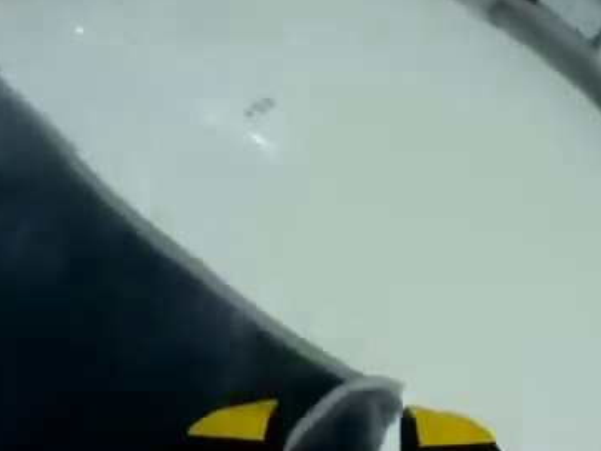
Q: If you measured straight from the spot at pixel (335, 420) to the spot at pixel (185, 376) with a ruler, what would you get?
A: around 7.1cm
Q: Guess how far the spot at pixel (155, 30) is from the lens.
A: around 28.4cm
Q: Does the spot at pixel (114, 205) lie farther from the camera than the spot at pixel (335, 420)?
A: yes
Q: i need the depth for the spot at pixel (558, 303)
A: around 21.2cm
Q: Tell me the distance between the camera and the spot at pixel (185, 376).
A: around 14.3cm
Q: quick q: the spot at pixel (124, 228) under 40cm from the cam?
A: yes
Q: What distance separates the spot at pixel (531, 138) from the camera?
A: around 32.3cm
